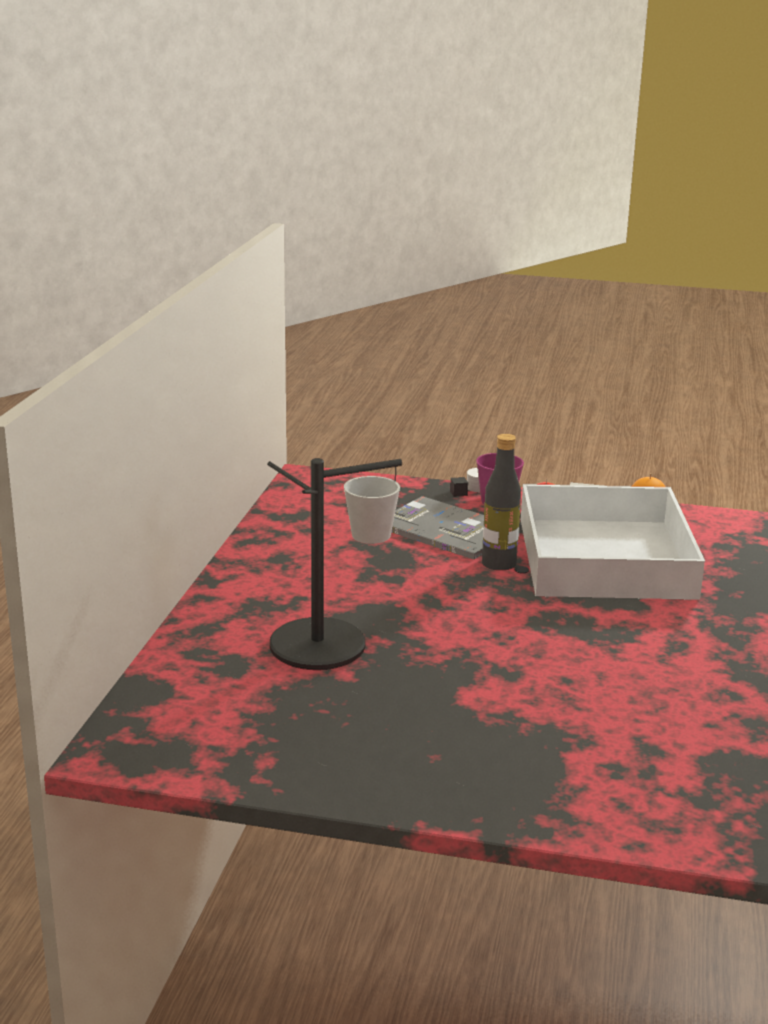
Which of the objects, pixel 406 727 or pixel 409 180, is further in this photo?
pixel 409 180

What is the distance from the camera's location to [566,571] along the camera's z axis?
220.4 cm

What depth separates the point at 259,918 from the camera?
2475 millimetres

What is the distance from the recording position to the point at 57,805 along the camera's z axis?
1.794 m

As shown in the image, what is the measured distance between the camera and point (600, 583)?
7.259 ft

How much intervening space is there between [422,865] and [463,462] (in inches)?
82.82

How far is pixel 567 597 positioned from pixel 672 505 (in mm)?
334

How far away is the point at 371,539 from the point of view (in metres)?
1.982

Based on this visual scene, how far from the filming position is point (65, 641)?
1.764 m

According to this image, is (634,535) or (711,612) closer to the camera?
(711,612)

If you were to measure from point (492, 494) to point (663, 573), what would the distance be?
0.307 metres

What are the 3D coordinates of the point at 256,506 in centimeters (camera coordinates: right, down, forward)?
(-23.8, -1.0, 253.4)

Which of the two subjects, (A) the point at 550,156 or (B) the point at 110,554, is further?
(A) the point at 550,156

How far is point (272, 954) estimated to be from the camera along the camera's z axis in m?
2.391

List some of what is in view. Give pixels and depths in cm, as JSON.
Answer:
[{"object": "cup", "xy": [371, 507], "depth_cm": 195.2}, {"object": "bin", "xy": [609, 534], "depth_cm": 244.1}]

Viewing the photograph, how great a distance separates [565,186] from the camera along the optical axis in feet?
23.220

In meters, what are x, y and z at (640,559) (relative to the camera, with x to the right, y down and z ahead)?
(0.414, 0.077, 2.194)

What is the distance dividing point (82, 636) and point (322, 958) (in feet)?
2.916
